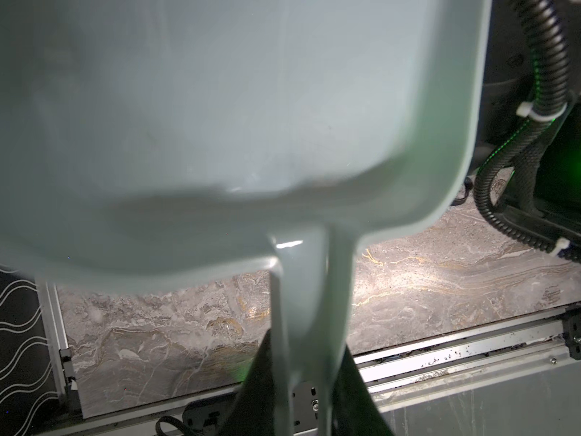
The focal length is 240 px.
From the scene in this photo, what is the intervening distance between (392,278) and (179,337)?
32.9 cm

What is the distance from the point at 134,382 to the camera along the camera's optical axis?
0.382 m

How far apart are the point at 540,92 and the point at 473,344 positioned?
1.355 feet

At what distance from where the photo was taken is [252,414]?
66 mm

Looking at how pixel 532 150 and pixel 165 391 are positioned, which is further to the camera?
pixel 165 391

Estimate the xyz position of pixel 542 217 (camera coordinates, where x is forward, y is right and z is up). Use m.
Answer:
(0.149, 0.166, 0.000)

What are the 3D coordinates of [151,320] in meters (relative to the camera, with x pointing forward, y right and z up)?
(0.375, -0.199, -0.137)

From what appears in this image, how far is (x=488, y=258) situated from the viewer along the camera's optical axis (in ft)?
1.226

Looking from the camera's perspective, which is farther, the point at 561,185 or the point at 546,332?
the point at 546,332

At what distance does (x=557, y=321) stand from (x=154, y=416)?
64.5cm

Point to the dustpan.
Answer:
(228, 113)

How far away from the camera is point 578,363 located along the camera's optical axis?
0.385m

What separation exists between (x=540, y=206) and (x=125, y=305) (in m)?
0.474

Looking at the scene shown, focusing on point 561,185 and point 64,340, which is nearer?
point 561,185

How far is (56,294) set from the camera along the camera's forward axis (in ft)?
1.223

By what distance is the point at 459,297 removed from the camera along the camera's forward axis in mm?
378

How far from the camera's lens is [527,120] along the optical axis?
117 mm

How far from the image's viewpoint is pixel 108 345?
377mm
